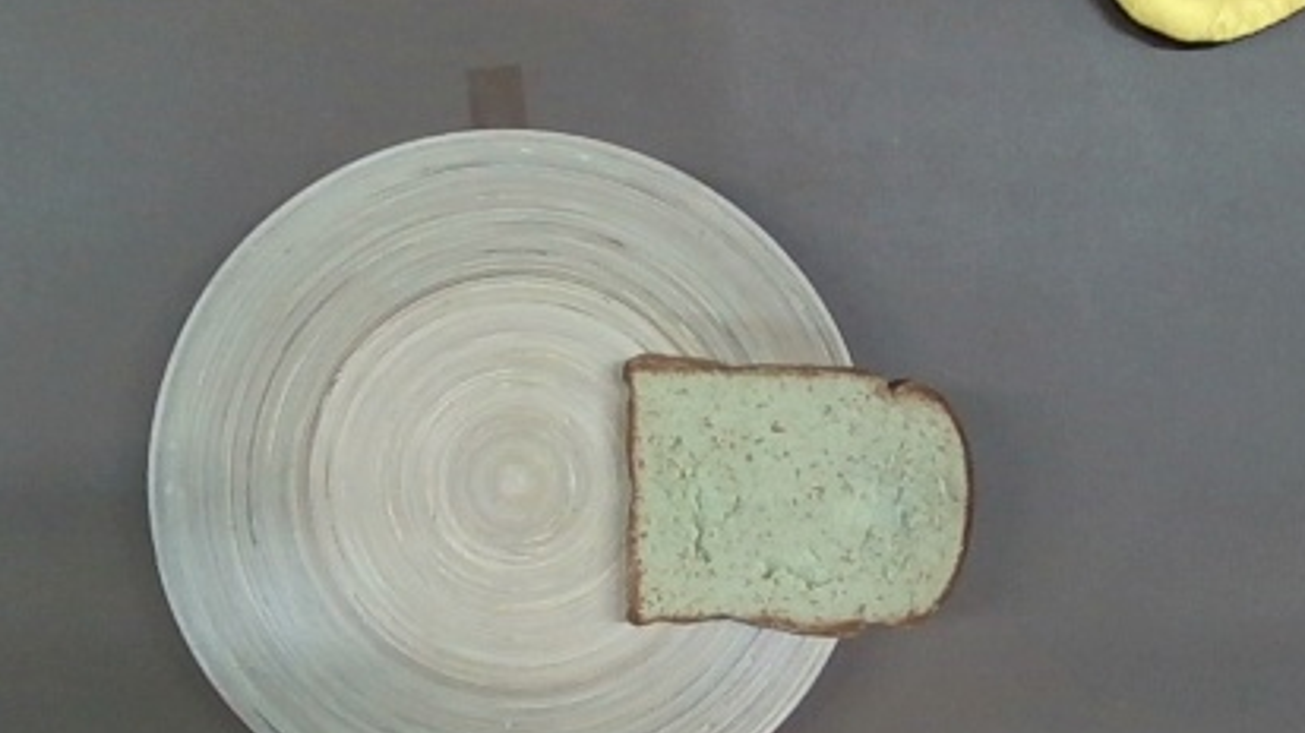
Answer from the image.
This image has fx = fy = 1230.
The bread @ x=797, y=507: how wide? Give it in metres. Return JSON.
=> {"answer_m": 0.139}
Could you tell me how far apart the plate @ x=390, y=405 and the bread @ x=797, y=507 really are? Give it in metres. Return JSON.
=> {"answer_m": 0.182}
